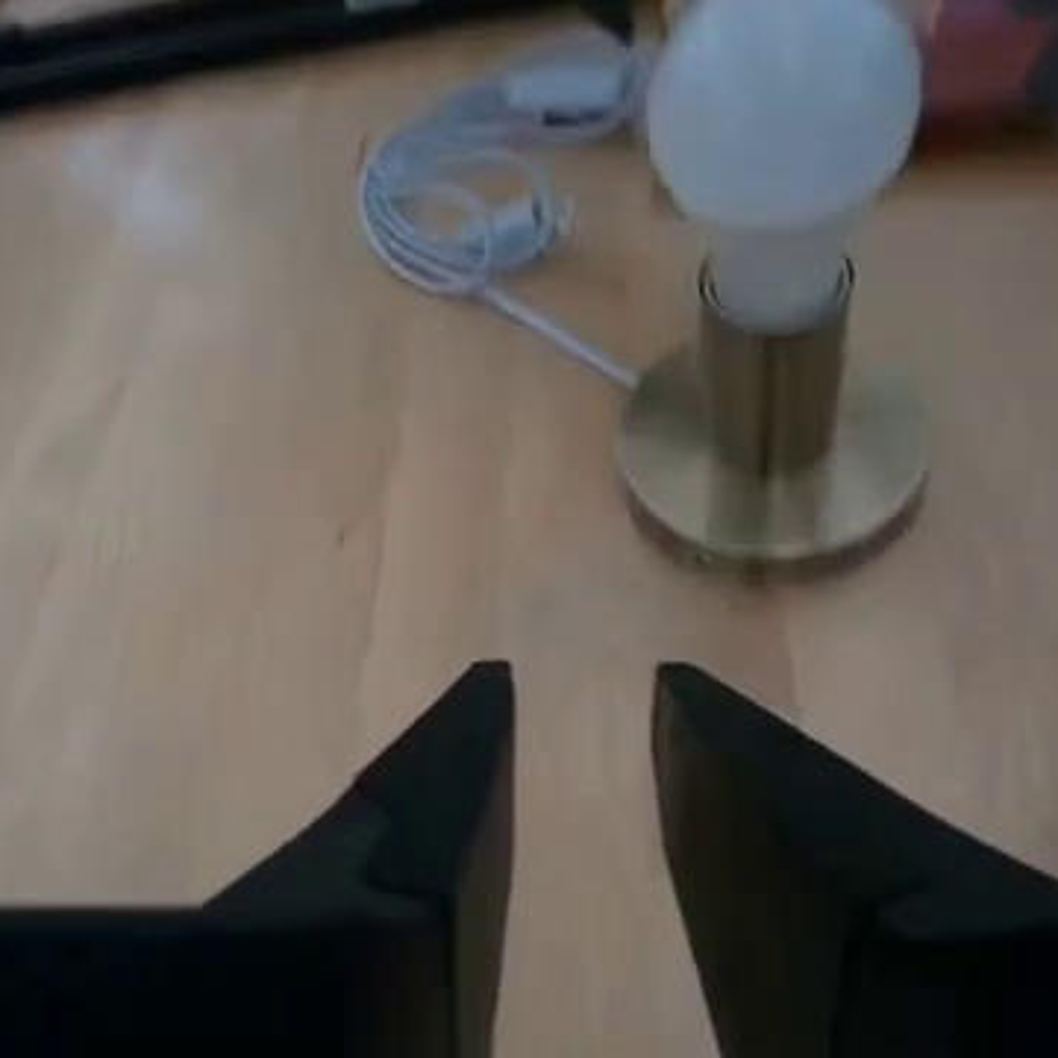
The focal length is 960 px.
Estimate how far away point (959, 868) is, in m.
0.06
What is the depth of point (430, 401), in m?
0.36
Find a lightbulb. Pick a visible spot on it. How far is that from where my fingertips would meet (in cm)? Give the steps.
Where the fingertips would meet: pixel (580, 705), depth ~ 11.0 cm
Lightbulb: pixel (789, 74), depth ~ 19.3 cm
Ahead = object depth - fingertip depth = 19.3 - 11.0 = 8.3 cm
Right of the fingertips ~ 5.0 cm
Down from the fingertips ~ -11.4 cm
Distance = sqrt(ahead**2 + right**2 + down**2) = sqrt(8.3**2 + 5.0**2 + (-11.4)**2) = 15.0 cm
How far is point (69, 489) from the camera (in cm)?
37.8
